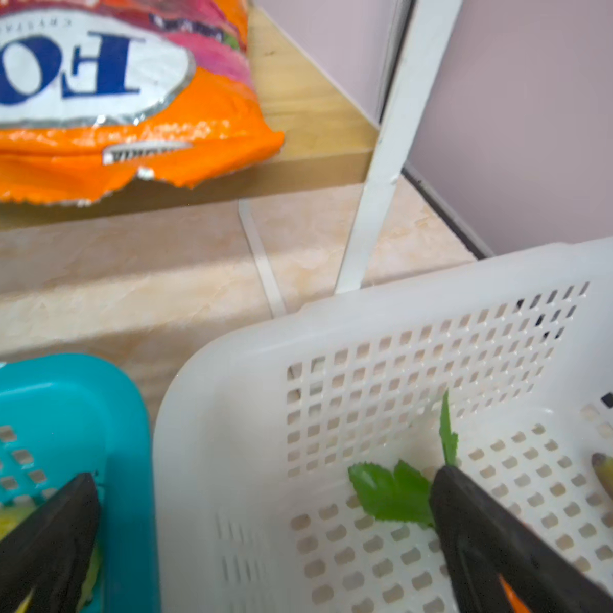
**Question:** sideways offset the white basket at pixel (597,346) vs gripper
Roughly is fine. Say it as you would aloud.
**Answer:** right by eighteen centimetres

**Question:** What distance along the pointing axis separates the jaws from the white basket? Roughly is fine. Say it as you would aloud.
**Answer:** nine centimetres

